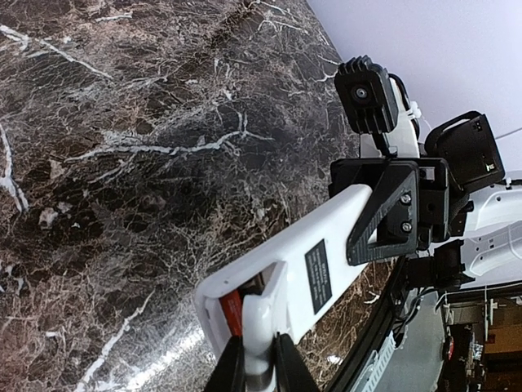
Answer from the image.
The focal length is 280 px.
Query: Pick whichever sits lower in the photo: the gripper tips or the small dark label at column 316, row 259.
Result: the gripper tips
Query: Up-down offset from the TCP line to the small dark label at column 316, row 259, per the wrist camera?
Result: up: 9 mm
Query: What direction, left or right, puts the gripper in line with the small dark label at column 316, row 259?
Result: right
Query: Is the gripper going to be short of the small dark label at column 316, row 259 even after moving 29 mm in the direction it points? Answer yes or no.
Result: yes
